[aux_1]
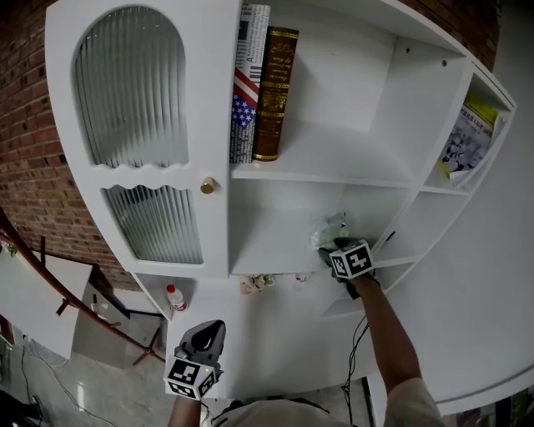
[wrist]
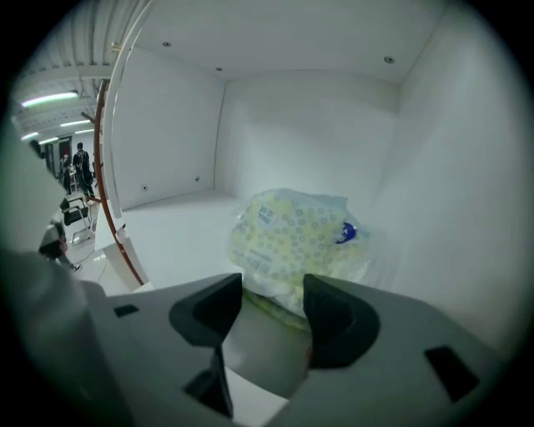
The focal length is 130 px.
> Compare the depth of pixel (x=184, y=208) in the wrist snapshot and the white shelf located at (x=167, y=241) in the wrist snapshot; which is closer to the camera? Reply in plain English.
Going with the white shelf located at (x=167, y=241) in the wrist snapshot.
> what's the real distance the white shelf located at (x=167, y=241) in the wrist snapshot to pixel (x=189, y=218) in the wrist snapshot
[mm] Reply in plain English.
It comes to 64 millimeters.
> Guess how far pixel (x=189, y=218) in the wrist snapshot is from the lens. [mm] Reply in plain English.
196 millimeters from the camera.
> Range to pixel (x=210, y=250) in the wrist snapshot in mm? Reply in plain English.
150 millimeters, roughly.
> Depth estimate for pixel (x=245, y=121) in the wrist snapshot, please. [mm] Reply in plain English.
241 millimeters or so.
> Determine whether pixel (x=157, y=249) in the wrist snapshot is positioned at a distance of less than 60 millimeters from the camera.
no
